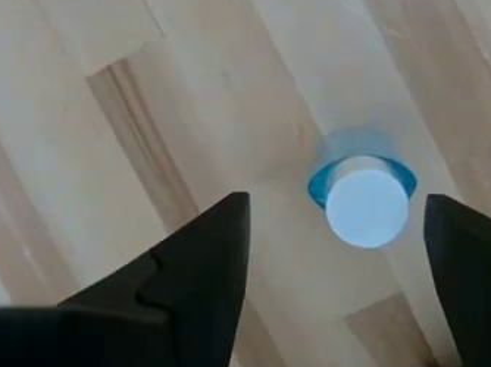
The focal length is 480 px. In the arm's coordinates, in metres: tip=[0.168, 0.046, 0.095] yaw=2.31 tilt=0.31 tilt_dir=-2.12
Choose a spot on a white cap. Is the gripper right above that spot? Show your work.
White cap: at (366, 206)
Where the gripper would land: (337, 192)
Gap right in the image ~ 0.008 m
Gap up in the image ~ -0.003 m
Image right, in the arm's axes = (cos(yaw), sin(yaw)) = (cos(2.31), sin(2.31)) = (-0.674, 0.739)
Image up, in the arm's axes = (-sin(yaw), cos(yaw)) = (-0.739, -0.674)
Move = gap right * image right + gap up * image up = 0.008 * (-0.674, 0.739) + (-0.003) * (-0.739, -0.674) = (-0.003, 0.008) m
Goal = tip + move = (0.168, 0.046) + (-0.003, 0.008) = (0.165, 0.054) m
Distance to move = sqrt((-0.003)**2 + 0.008**2) = 0.009 m
Lined up (within 0.02 m)? 0.009 < 0.02, so yes
